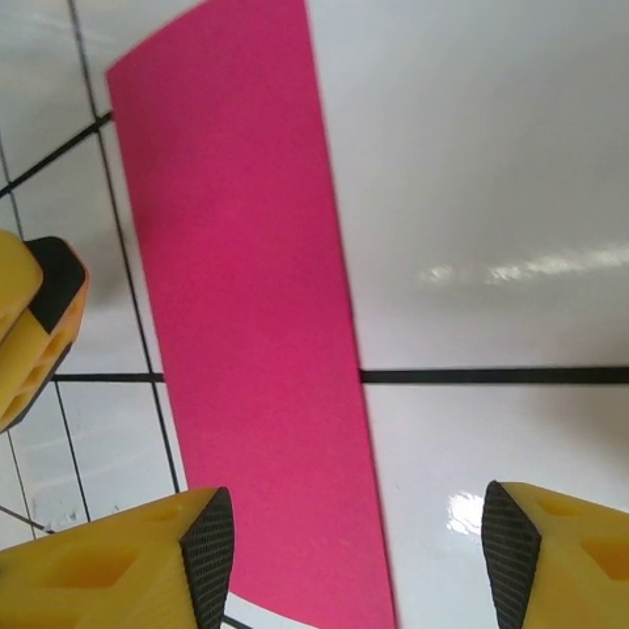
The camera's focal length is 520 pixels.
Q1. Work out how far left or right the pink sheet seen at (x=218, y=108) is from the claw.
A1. Estimate: 1.6 in left.

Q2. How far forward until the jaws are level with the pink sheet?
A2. Approximately 3.8 in.

